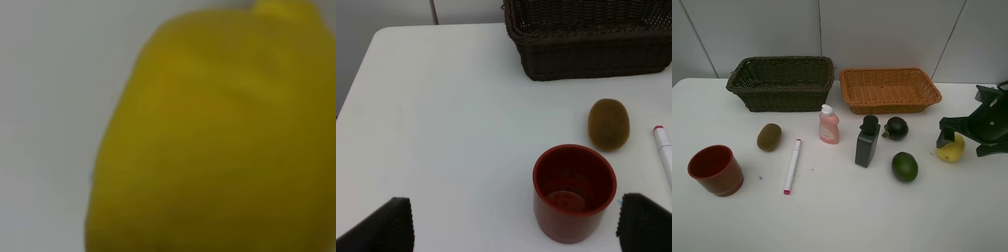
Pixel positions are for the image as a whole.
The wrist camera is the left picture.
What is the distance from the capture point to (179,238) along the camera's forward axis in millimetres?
116

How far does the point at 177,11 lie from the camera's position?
0.167 meters

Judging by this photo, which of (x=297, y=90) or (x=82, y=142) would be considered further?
(x=82, y=142)

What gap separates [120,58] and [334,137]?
0.251 feet

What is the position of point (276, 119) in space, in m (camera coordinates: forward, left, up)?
(0.114, -0.022, 0.001)

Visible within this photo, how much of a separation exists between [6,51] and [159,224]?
0.287 feet

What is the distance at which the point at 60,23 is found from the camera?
0.174m

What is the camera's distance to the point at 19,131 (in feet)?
0.591

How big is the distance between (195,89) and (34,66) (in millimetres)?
75

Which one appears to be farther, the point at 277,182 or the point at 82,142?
the point at 82,142

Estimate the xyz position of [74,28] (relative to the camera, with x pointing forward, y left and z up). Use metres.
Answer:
(0.174, 0.027, 0.028)

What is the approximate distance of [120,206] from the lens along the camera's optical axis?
12.2 centimetres

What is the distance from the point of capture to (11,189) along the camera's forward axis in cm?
18.2

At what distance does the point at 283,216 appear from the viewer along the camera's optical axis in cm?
11.3

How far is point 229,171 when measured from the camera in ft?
0.374

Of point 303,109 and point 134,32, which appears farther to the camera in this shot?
point 134,32
